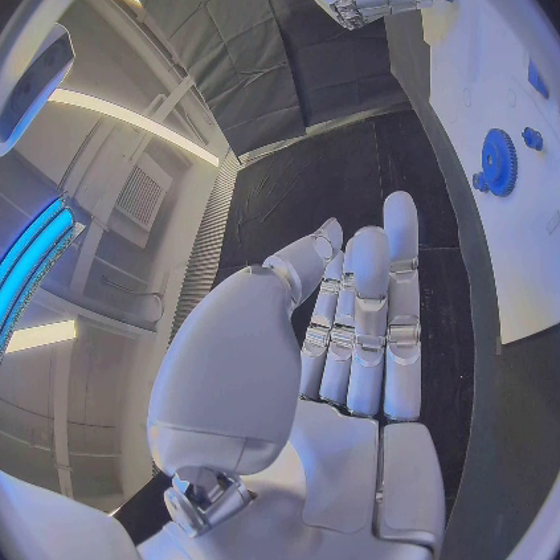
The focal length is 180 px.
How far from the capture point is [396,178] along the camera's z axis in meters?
0.742

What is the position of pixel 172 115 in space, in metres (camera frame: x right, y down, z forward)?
(-1.238, -1.541, 1.589)

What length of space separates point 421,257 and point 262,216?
2.869 feet

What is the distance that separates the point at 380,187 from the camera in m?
0.771

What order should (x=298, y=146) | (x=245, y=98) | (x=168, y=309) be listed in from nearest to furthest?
(x=245, y=98) < (x=298, y=146) < (x=168, y=309)

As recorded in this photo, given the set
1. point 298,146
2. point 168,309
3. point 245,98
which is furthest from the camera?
point 168,309

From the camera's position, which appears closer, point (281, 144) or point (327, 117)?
point (327, 117)

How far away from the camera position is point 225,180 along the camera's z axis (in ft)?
4.984

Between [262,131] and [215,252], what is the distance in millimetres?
779

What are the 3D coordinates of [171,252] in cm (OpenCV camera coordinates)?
(-115.8, -25.1, 174.3)

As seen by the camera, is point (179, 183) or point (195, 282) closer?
point (195, 282)

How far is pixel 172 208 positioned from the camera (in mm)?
1820

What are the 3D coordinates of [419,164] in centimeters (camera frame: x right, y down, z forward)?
(69.6, -48.1, 69.6)

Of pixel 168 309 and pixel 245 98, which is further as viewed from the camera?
pixel 168 309

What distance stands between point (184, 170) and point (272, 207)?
1.610m

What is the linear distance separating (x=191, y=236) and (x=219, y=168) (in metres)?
0.639

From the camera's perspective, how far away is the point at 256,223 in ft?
3.632

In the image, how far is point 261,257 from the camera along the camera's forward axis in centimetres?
99.8

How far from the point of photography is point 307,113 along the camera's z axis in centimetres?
101.1

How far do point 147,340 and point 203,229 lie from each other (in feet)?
3.381

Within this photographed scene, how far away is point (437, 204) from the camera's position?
2.038 feet

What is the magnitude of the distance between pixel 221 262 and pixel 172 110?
5.737 ft

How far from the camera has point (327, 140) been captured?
3.371 feet
